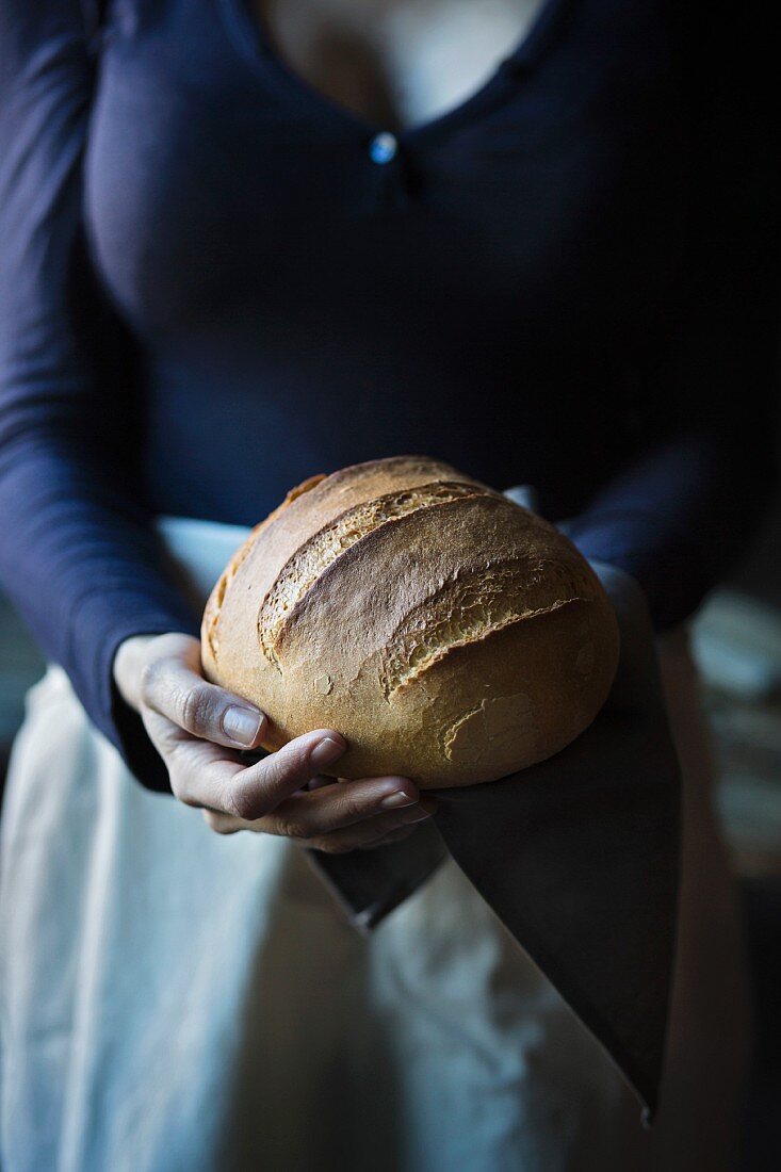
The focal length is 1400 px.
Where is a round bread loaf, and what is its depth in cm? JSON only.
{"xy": [412, 624], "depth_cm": 62.4}
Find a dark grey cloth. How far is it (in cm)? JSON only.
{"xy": [570, 857], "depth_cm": 69.0}
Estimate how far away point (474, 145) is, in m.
0.84
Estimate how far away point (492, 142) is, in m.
0.84
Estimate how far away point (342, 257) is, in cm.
85.3
